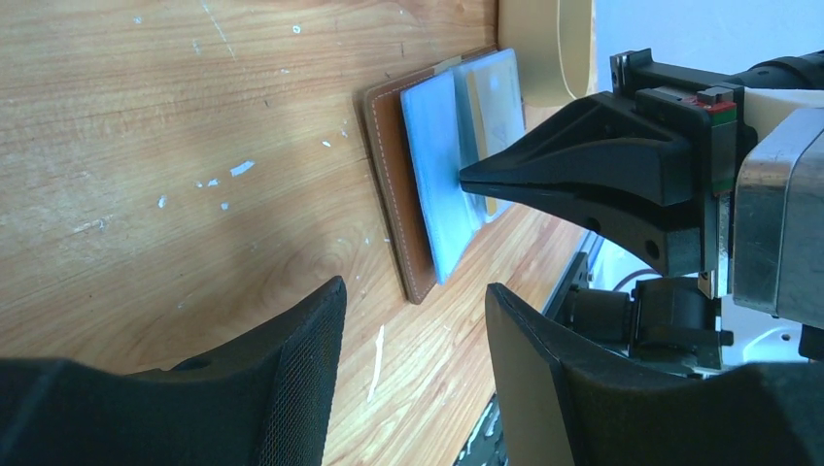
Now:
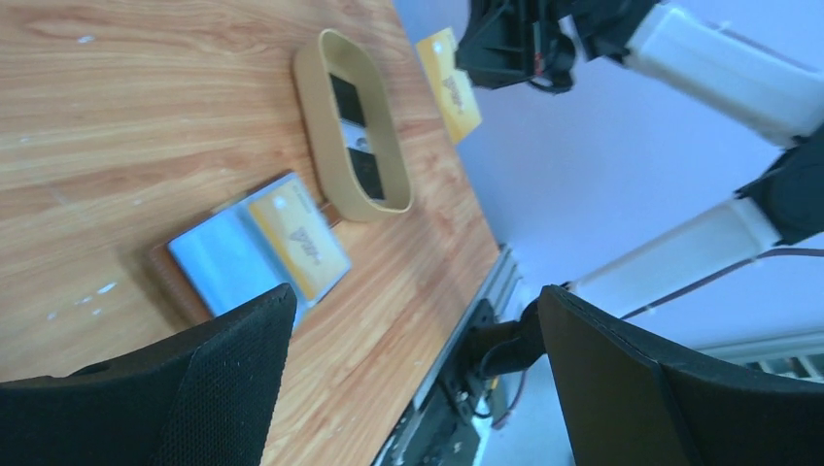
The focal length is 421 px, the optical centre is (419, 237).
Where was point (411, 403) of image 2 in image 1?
hidden
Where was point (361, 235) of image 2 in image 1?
hidden
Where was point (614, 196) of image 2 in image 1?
hidden
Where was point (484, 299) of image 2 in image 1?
[581, 253]
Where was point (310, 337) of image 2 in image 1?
[448, 279]
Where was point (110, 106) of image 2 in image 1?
out of view
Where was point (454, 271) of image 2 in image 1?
hidden
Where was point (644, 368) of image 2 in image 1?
on the gripper
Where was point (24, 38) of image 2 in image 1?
out of view
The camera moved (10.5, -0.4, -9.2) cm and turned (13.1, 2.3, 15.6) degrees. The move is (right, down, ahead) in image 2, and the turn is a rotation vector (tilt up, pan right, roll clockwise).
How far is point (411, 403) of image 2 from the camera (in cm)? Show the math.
Match in image 1: hidden, so can't triangulate
Estimated depth ≈ 40.7 cm
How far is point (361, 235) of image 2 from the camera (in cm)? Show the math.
Match in image 1: hidden, so can't triangulate
Estimated depth ≈ 42.3 cm
